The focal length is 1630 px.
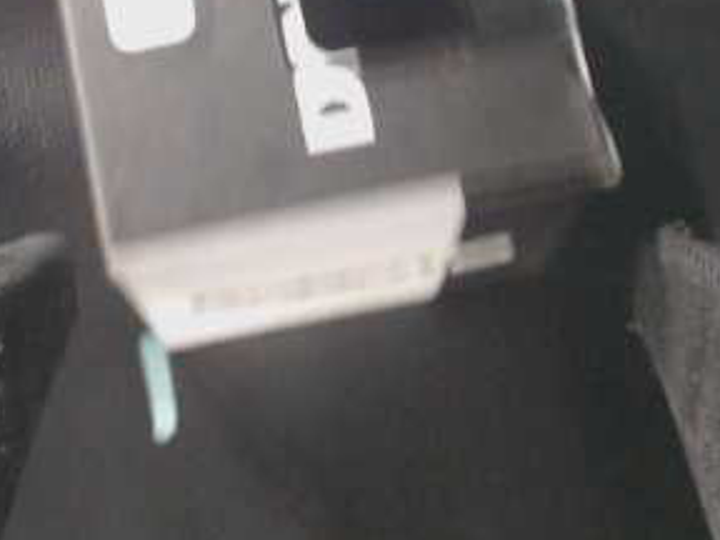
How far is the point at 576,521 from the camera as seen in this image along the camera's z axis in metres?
0.194

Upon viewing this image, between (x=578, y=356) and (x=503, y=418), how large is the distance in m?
0.012

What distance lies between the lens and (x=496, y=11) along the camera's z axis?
5.88 inches

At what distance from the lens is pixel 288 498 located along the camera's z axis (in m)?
0.195

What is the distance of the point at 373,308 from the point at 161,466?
32mm

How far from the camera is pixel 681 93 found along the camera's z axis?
0.204 meters

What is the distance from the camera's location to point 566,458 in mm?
196

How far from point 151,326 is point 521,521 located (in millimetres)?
50

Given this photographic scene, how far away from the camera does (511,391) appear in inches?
7.76

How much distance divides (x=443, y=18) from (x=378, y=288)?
1.78 inches

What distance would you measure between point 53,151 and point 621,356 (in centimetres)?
7.4

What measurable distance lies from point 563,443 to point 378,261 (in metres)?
0.040

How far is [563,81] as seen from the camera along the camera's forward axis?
14.9 centimetres

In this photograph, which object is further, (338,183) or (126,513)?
(126,513)

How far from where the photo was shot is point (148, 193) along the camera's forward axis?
14.7cm

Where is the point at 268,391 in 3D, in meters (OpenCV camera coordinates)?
(-0.011, 0.015, 0.197)

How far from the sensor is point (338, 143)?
0.485 feet

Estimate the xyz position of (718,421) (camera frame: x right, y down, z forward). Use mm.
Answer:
(30, 13, 139)

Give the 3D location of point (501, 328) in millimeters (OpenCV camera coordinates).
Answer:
(17, 7, 198)

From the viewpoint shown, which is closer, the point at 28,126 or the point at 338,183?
the point at 338,183

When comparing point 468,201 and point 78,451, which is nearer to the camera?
point 468,201
